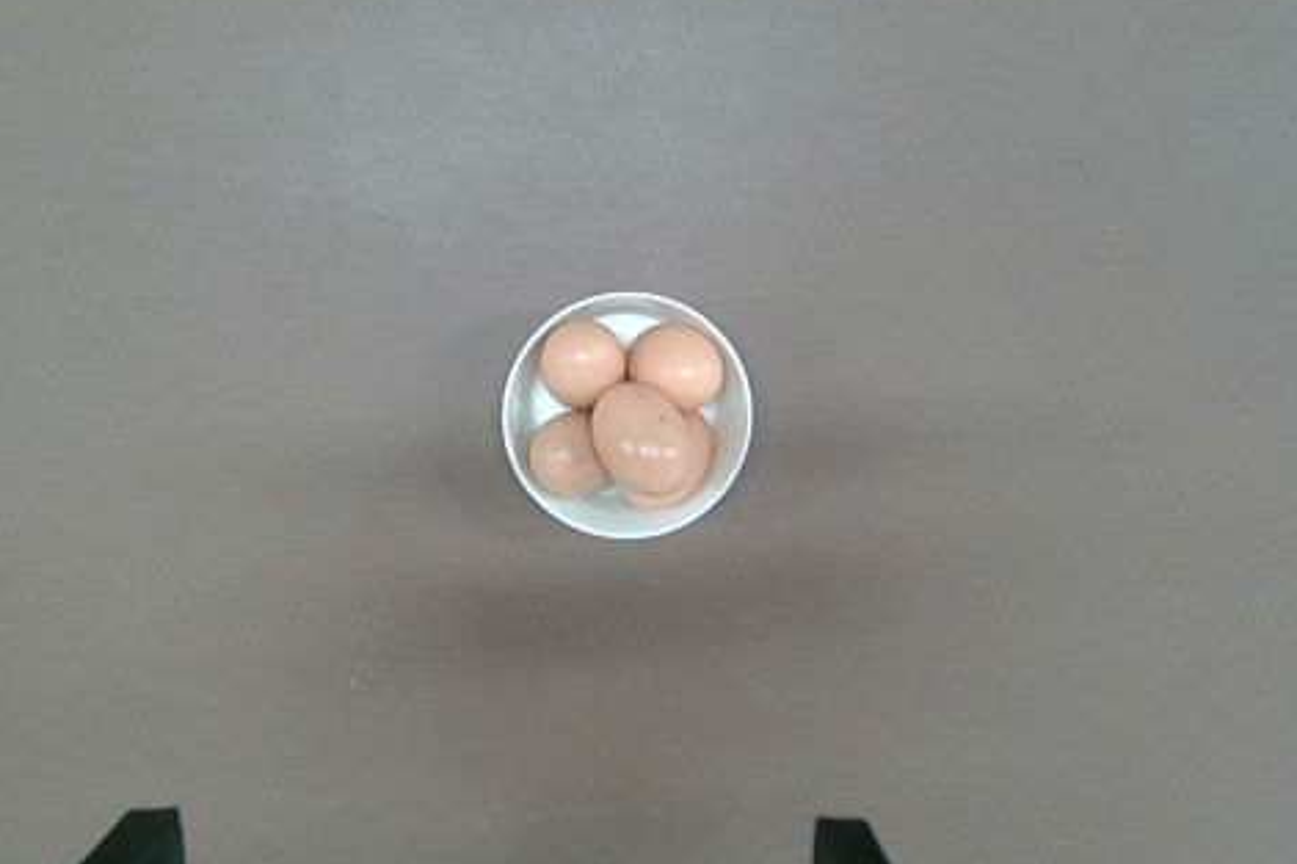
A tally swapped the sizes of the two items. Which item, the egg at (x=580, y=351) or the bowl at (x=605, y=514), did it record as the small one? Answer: the bowl
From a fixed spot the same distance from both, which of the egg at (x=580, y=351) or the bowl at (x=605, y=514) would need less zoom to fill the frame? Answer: the bowl
